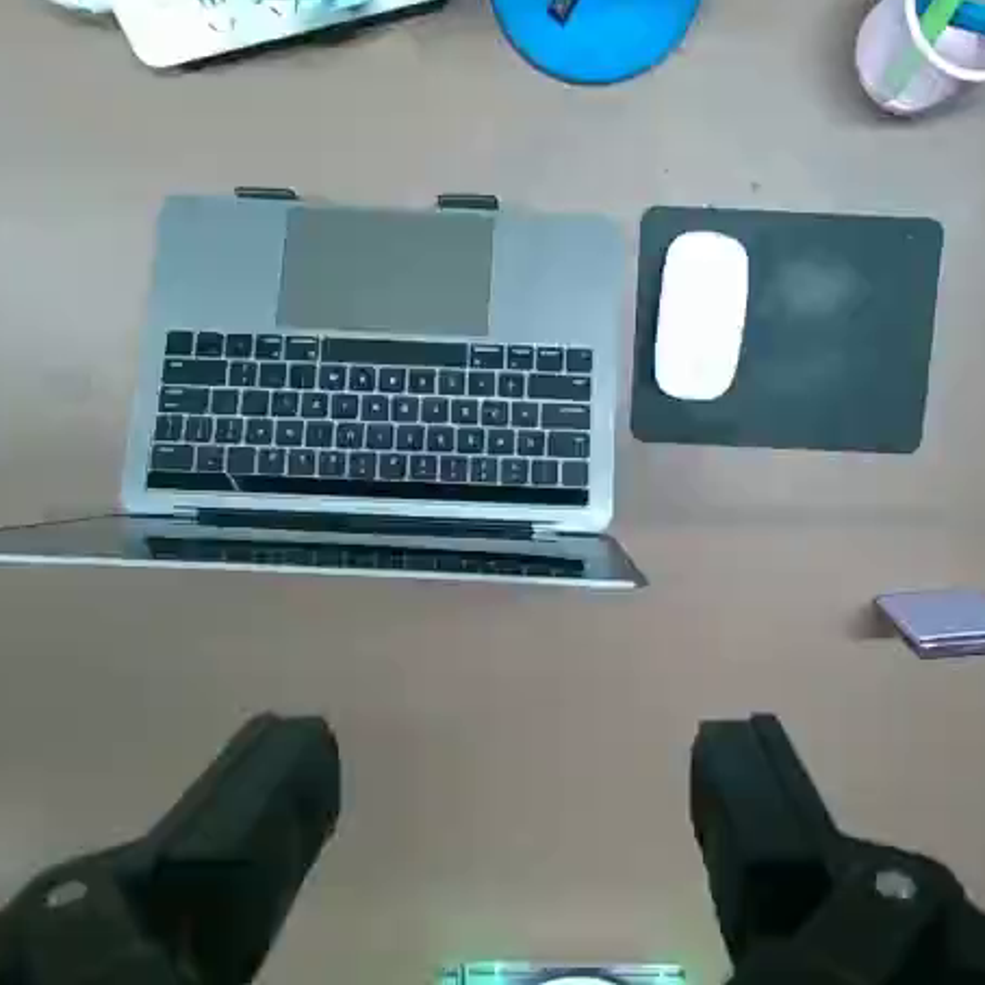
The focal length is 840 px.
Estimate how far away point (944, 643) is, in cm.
53.5
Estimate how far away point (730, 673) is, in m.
0.632
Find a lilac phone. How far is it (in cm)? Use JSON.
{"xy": [955, 628], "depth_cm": 54.9}
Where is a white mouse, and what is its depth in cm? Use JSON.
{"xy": [699, 313], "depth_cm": 56.2}
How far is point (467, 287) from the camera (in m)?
0.542
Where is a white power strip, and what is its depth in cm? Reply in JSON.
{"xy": [285, 1], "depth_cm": 51.7}
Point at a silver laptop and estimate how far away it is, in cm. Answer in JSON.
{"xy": [382, 378], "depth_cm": 53.0}
